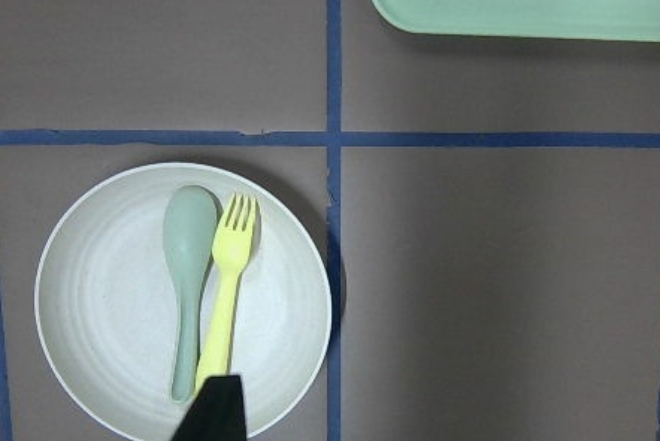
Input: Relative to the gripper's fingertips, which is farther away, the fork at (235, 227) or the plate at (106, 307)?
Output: plate
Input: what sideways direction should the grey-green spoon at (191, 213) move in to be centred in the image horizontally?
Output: right
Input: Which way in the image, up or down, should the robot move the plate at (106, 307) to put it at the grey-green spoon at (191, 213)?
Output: up
